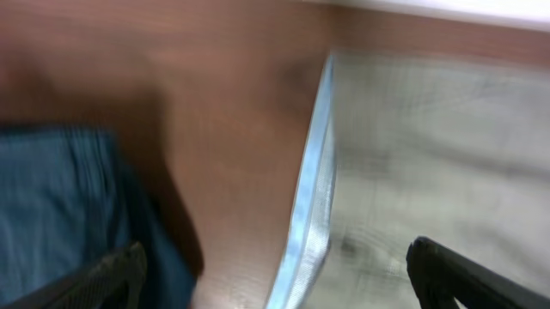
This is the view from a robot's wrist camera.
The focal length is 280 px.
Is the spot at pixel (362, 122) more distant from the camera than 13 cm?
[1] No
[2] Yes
[2]

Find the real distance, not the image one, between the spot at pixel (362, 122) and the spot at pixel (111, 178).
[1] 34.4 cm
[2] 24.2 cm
[2]

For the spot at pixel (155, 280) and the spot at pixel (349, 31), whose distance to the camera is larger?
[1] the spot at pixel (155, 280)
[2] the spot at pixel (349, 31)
[2]

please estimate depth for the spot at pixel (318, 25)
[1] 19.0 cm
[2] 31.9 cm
[2]

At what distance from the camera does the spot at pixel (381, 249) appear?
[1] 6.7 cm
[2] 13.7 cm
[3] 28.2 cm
[3]

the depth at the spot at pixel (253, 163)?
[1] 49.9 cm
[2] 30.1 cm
[2]

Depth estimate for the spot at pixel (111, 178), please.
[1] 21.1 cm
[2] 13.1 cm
[1]

